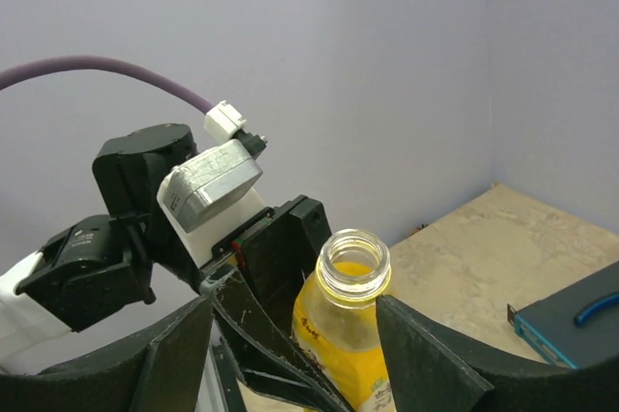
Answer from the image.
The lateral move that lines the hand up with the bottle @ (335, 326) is 1.9 centimeters right.
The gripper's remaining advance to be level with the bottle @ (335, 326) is 1.3 centimeters.
